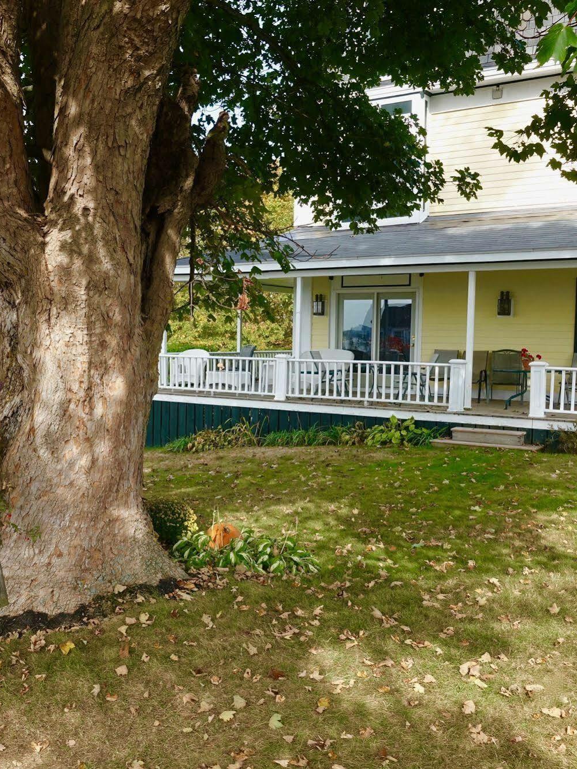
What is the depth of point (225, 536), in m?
6.332
